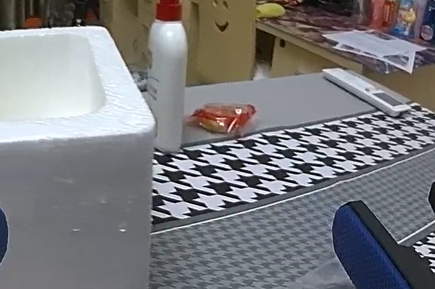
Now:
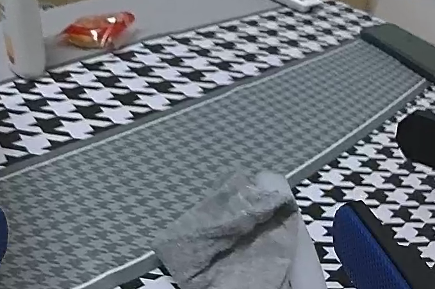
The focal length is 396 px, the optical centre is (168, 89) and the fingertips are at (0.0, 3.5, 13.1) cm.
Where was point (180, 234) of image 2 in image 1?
[304, 287]
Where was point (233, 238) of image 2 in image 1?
out of view
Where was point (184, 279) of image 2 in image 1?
out of view
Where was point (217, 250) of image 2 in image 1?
out of view
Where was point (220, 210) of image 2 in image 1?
[331, 274]
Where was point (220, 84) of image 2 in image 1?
[325, 177]
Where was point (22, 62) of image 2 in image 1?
[164, 138]
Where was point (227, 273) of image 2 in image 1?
out of view
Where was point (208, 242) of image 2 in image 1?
out of view
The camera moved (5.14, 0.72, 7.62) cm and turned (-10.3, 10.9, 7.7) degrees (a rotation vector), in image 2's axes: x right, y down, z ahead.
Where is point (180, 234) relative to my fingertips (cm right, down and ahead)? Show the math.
Same point in image 1: (304, 287)
Lens distortion: too large to triangulate
Depth by eye ≈ 18.4 cm
Right of the camera ≈ 0.6 cm
Down from the camera ≈ 7.1 cm
Offset = (right, down, depth) - fingertips = (0.6, 7.1, 18.4) - (0.0, 3.5, 13.1) = (0.6, 3.6, 5.3) cm
Between the fingers? no
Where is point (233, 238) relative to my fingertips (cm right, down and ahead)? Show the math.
Same point in image 1: out of view, so can't triangulate
Depth by eye ≈ 18.0 cm
Right of the camera ≈ 3.1 cm
Down from the camera ≈ 7.2 cm
Offset = (right, down, depth) - fingertips = (3.1, 7.2, 18.0) - (0.0, 3.5, 13.1) = (3.1, 3.7, 4.9) cm
Between the fingers? no
